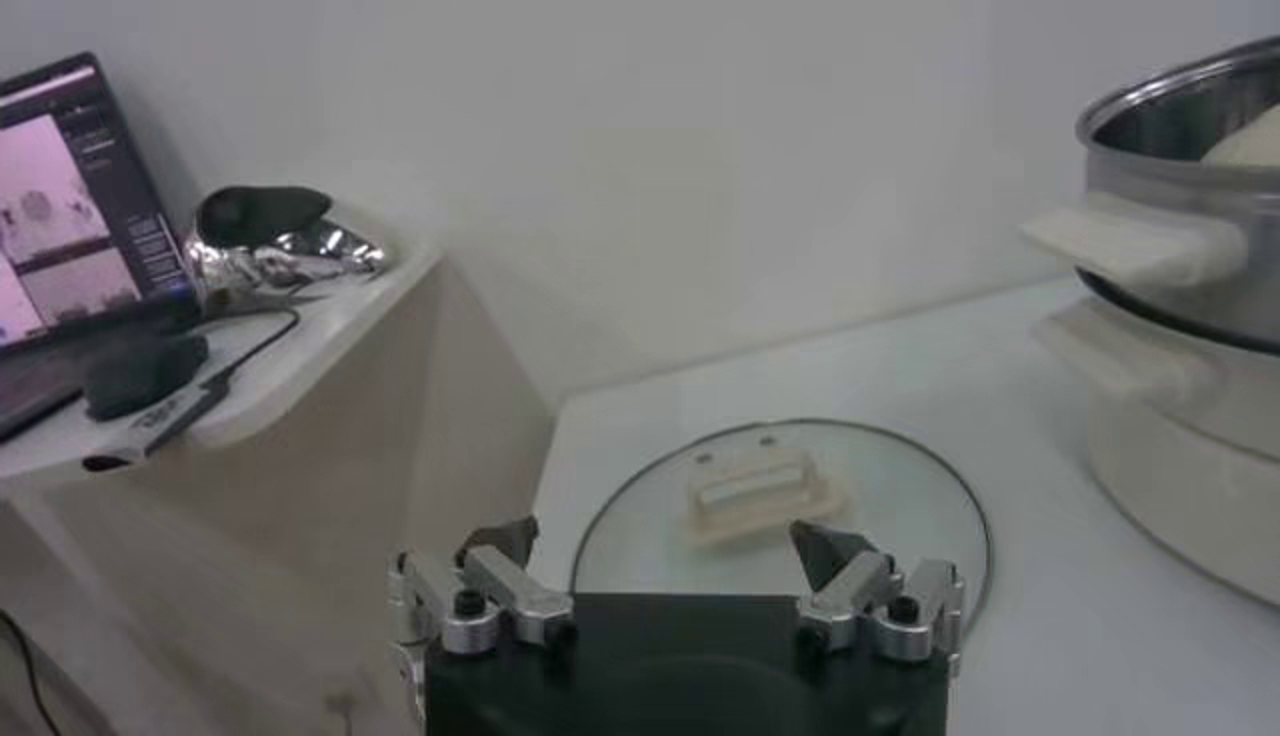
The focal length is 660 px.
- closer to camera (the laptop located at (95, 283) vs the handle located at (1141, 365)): the handle
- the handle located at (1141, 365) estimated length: 8cm
